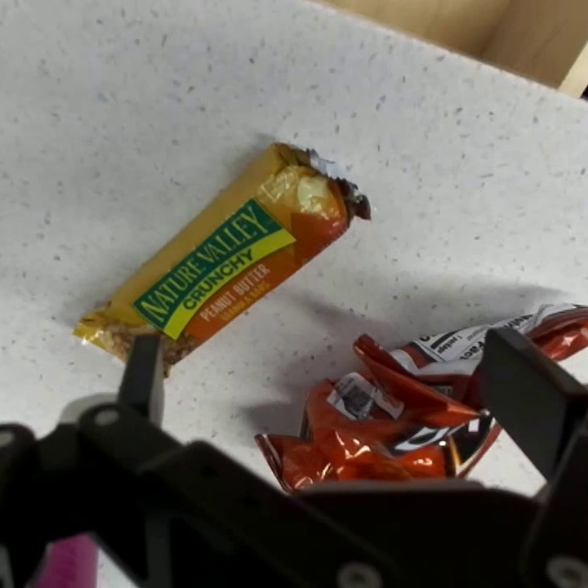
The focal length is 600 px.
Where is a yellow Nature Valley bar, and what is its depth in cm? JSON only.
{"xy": [283, 211], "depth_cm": 22.4}
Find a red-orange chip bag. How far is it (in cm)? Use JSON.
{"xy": [399, 425], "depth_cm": 23.7}
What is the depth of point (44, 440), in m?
0.12
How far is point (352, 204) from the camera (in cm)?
23.0
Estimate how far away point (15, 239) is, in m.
0.25
